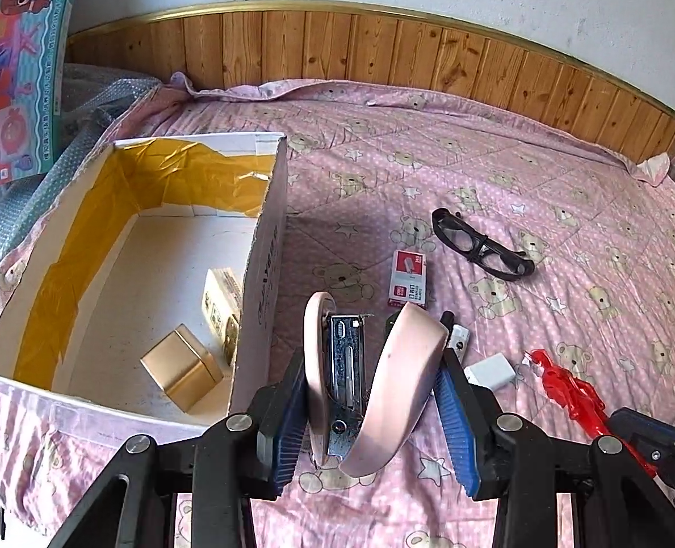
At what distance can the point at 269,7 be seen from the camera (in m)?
0.541

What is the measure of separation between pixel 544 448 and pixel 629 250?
0.608 meters

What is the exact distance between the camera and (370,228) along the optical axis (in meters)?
0.439

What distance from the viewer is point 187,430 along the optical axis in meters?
0.156

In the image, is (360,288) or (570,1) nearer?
(360,288)

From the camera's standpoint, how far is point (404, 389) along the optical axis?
0.097 metres

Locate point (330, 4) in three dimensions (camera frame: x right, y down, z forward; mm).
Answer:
(-30, -524, 533)

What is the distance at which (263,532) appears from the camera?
0.689 ft

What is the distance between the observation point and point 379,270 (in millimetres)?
393

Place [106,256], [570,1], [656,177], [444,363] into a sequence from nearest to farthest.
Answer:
[444,363] < [106,256] < [570,1] < [656,177]

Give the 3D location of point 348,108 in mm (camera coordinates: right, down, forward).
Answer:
(17, -336, 653)

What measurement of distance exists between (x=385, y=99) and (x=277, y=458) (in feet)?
2.387

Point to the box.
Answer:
(259,278)

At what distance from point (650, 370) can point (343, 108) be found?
70.1cm

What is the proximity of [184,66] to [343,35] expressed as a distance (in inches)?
14.38

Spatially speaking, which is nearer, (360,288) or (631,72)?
(360,288)

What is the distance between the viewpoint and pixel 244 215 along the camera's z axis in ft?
1.428

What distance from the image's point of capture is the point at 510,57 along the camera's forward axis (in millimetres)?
563
